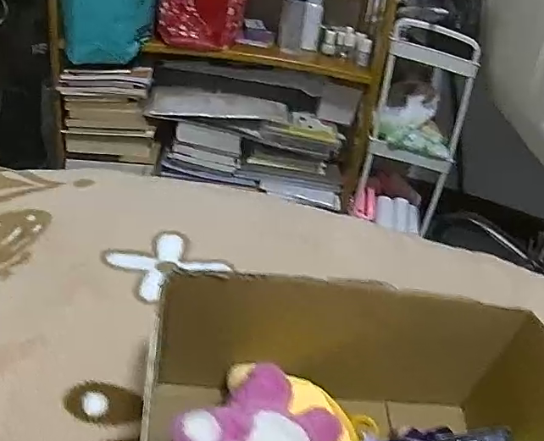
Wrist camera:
The range offset of the spot at (74, 230) beyond the spot at (367, 380) is 124 millimetres.
The distance from the camera to the spot at (541, 156) is 853 millimetres.
The actual distance between the spot at (64, 97) and the spot at (74, 230) is close to 693 millimetres.
The estimated depth of the spot at (404, 125) from the camera is 1131 millimetres.
In this photo, of the spot at (66, 299) and the spot at (64, 97), the more distant one is the spot at (64, 97).
The spot at (80, 120) is at a depth of 1081 millimetres.
The spot at (80, 120) and the spot at (404, 125) are 702 millimetres apart.
